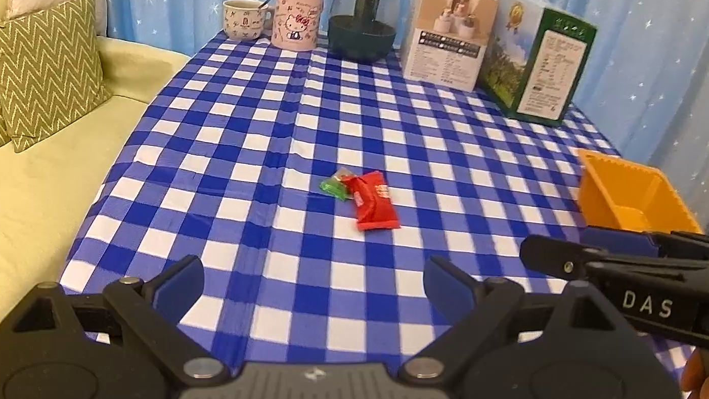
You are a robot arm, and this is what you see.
Query: Would a person facing the camera need to reach to their left to get the green box located at (539, 47)?
Result: yes
Query: Would a gripper entering from the left border of the photo reach the orange tray located at (621, 193) sooner than one entering from the right border?
Result: no
